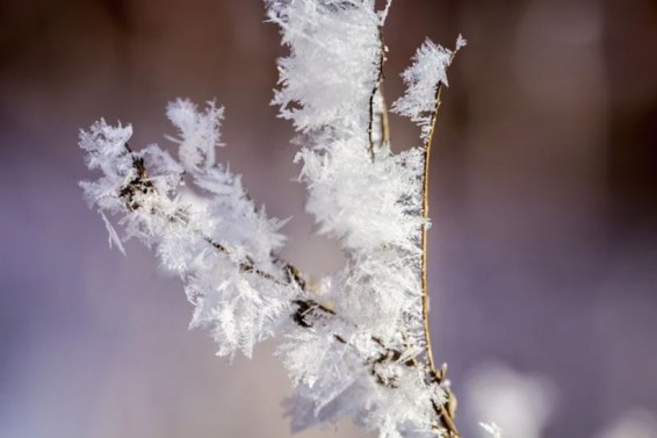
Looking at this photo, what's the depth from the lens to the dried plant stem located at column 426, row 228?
About 13.4 centimeters.
